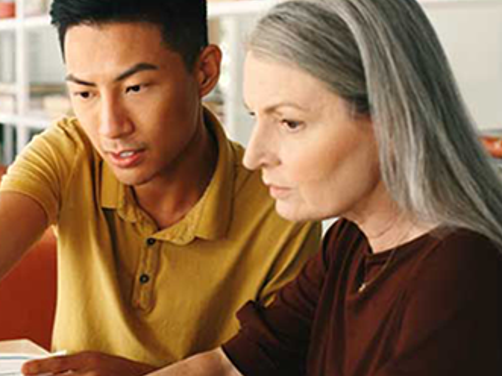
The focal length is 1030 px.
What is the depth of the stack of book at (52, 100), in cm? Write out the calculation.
Edge pixels: (30, 100), (69, 101)
True span ~ 12.9 cm
Span in the image = sqrt((69 - 30)**2 + (101 - 100)**2) = 39 px
Distance from the camera = focal length * true span / span in the image = 1030 * 12.9 / 39 = 340.7 cm
